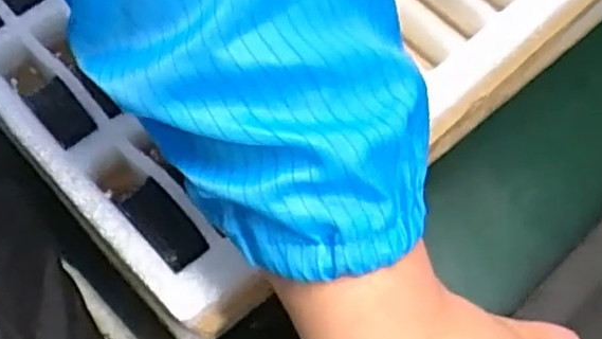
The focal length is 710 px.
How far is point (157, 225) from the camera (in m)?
0.298
